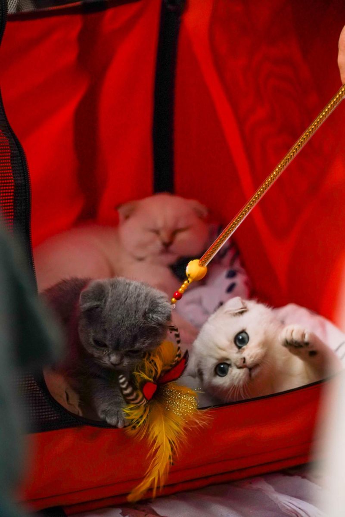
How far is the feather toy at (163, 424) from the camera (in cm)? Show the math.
Endpoints: (173, 325), (129, 501)
True span ≈ 17.6 cm
Span in pixels = √((173 − 129)² + (501 − 325)²) = 181 px
Focal length ≈ 1390 px
Distance from the camera = focal length × true span ÷ span in pixels = 1390 × 17.6 ÷ 181 = 135.2 cm
